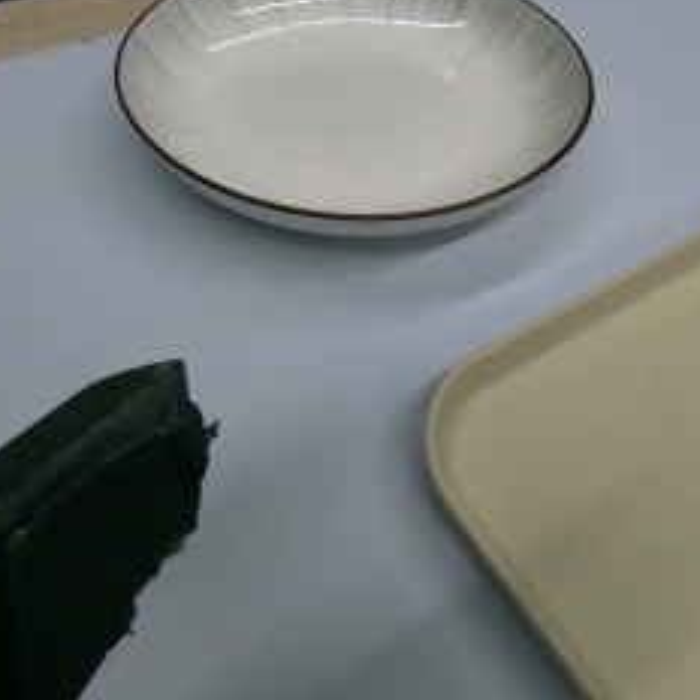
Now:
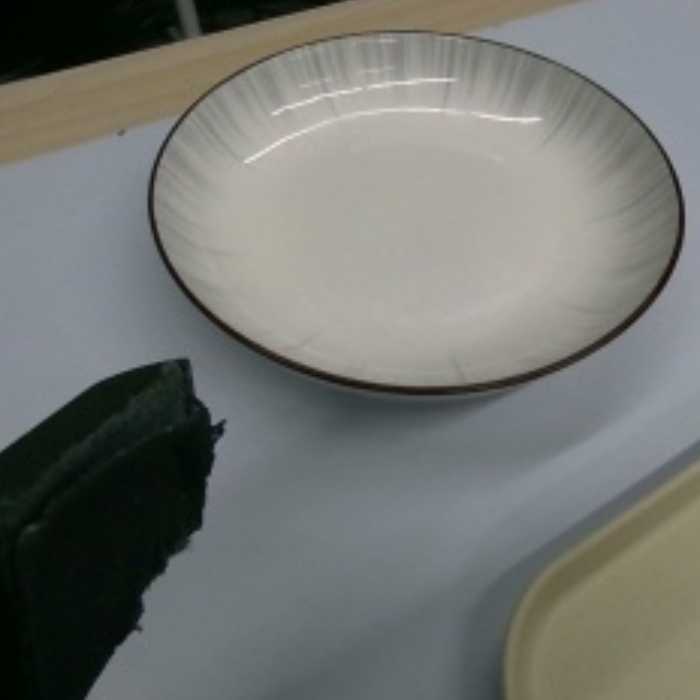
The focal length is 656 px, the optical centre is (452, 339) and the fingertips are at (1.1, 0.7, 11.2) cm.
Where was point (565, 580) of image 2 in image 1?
[482, 377]
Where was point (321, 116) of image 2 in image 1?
[273, 22]
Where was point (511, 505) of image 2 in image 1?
[440, 328]
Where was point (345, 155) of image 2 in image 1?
[296, 57]
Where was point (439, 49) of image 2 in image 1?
out of view
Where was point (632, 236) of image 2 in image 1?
[551, 121]
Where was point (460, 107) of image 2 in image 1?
[402, 17]
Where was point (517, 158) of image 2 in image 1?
[454, 62]
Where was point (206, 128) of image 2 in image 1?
[166, 24]
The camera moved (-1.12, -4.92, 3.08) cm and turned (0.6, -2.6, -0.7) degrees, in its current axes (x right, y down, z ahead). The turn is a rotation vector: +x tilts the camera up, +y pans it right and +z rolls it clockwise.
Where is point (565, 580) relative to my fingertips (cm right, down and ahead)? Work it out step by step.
In image 1: (482, 377)
Lens distortion: small
Without the rotation = (482, 377) rotated by (-0.6, 2.6, 0.7) degrees = (511, 385)
Shift in y = 385 - 580 = -195 px
Pixels from centre = 385 - 339 = 46 px
Depth = (focal length * move down - pixels from centre * move ahead) / shift = (656 * (-4.92) - 46 * 3.08) / (-195) = (-3227.52 - 141.68) / (-195) = -3369.2 / (-195) = 17.3 cm
Right of the camera = (x - centre x) * depth / focal length = (565 - 452) * 17.3 / 656 = 3.0 cm
Down from the camera = (y - centre y) * depth / focal length = (580 - 339) * 17.3 / 656 = 6.4 cm
Offset = (right, down, depth) - fingertips = (3.0, 6.4, 17.3) - (1.1, 0.7, 11.2) = (1.9, 5.7, 6.1) cm
Would closing now pinch that exact spot? no
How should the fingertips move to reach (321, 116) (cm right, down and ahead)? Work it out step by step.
In image 1: (273, 22)
Lens distortion: small
Without the rotation = (273, 22) rotated by (-0.6, 2.6, 0.7) degrees = (309, 32)
Shift in y = 32 - 116 = -84 px
Pixels from centre = 32 - 339 = -307 px
Depth = (focal length * move down - pixels from centre * move ahead) / shift = (656 * (-4.92) - (-307) * 3.08) / (-84) = (-3227.52 - (-945.56)) / (-84) = -2281.96 / (-84) = 27.2 cm
Right of the camera = (x - centre x) * depth / focal length = (321 - 452) * 27.2 / 656 = -5.4 cm
Down from the camera = (y - centre y) * depth / focal length = (116 - 339) * 27.2 / 656 = -9.2 cm
Offset = (right, down, depth) - fingertips = (-5.4, -9.2, 27.2) - (1.1, 0.7, 11.2) = (-6.5, -9.9, 16.0) cm
Would closing now pinch that exact spot? no
